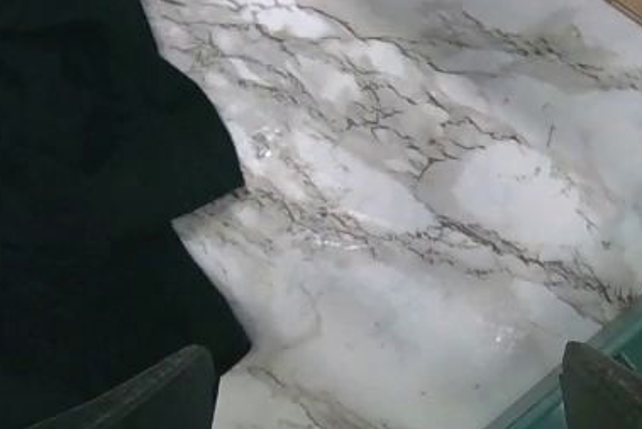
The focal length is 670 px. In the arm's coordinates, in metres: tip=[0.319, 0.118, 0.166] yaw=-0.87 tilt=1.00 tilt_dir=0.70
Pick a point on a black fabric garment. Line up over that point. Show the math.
Black fabric garment: pixel (38, 144)
Going straight down, the gripper lands at: (400, 358)
Offset right in the picture ~ -0.164 m
Offset up in the picture ~ 0.098 m
Picture right, in the arm's axes = (cos(yaw), sin(yaw)) = (cos(-0.87), sin(-0.87)) = (0.645, -0.764)
Picture up, in the arm's axes = (-sin(yaw), cos(yaw)) = (0.764, 0.645)
Move = offset right * picture right + offset up * picture up = -0.164 * (0.645, -0.764) + 0.098 * (0.764, 0.645) = (-0.031, 0.189) m
New position = tip + move = (0.319, 0.118) + (-0.031, 0.189) = (0.288, 0.307) m
Distance to move = sqrt((-0.031)**2 + 0.189**2) = 0.192 m
Lined up to begin with (within 0.02 m)? 0.192 >= 0.02, so no
